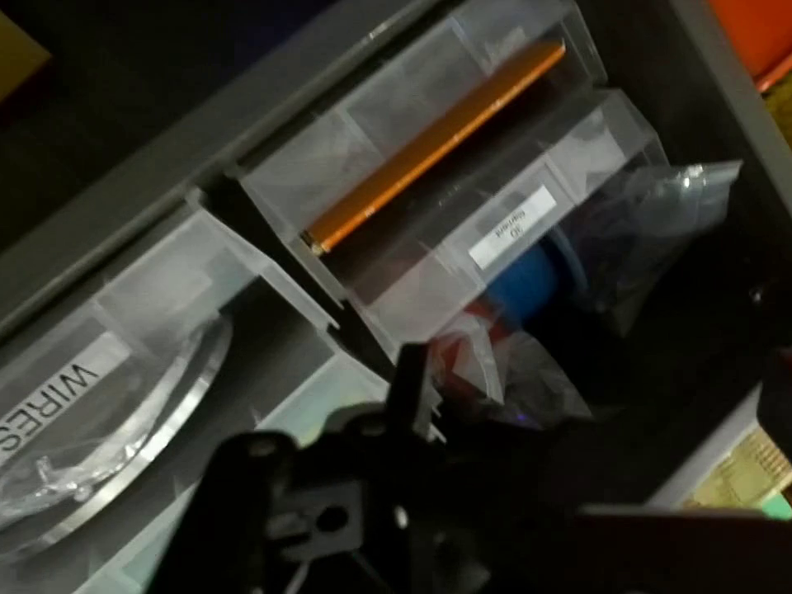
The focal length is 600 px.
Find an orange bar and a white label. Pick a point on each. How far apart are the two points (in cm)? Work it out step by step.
Orange bar: pixel (440, 145), depth ≈ 41.6 cm
White label: pixel (511, 227), depth ≈ 46.5 cm
Difference across the image ≈ 7.2 cm
Depth difference = 46.5 − 41.6 = 4.9 cm
Distance = √(difference across the image² + depth difference²) = √(7.2² + 4.9²) = 8.7 cm
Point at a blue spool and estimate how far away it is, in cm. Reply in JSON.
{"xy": [525, 284], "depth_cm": 56.7}
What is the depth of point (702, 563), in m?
0.08
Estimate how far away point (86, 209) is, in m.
0.30
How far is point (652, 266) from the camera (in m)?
0.54
